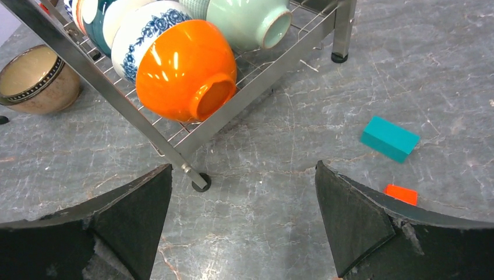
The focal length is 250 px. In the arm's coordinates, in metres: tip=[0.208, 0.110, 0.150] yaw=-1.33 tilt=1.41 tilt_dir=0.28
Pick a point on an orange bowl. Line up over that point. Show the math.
Orange bowl: pixel (181, 70)
Where the gripper would land: (275, 221)
Offset right in the picture ≈ -0.063 m
Offset up in the picture ≈ 0.109 m
Picture right, in the arm's axes = (cos(yaw), sin(yaw)) = (cos(-1.33), sin(-1.33)) = (0.238, -0.971)
Picture up, in the arm's axes = (-sin(yaw), cos(yaw)) = (0.971, 0.238)
Move = offset right * picture right + offset up * picture up = -0.063 * (0.238, -0.971) + 0.109 * (0.971, 0.238) = (0.091, 0.087) m
Goal = tip + move = (0.208, 0.110) + (0.091, 0.087) = (0.299, 0.197) m
Length of the move = sqrt(0.091^2 + 0.087^2) = 0.126 m
Lined up before moving (within 0.02 m)? 0.126 >= 0.02, so no
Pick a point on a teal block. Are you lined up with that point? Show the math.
Teal block: pixel (390, 138)
Where the gripper would land: (275, 221)
Offset right in the picture ≈ 0.128 m
Offset up in the picture ≈ 0.073 m
Picture right, in the arm's axes = (cos(yaw), sin(yaw)) = (cos(-1.33), sin(-1.33)) = (0.238, -0.971)
Picture up, in the arm's axes = (-sin(yaw), cos(yaw)) = (0.971, 0.238)
Move = offset right * picture right + offset up * picture up = 0.128 * (0.238, -0.971) + 0.073 * (0.971, 0.238) = (0.101, -0.107) m
Goal = tip + move = (0.208, 0.110) + (0.101, -0.107) = (0.309, 0.003) m
Length of the move = sqrt(0.101^2 + (-0.107)^2) = 0.147 m
Lined up (within 0.02 m)? 0.147 >= 0.02, so no
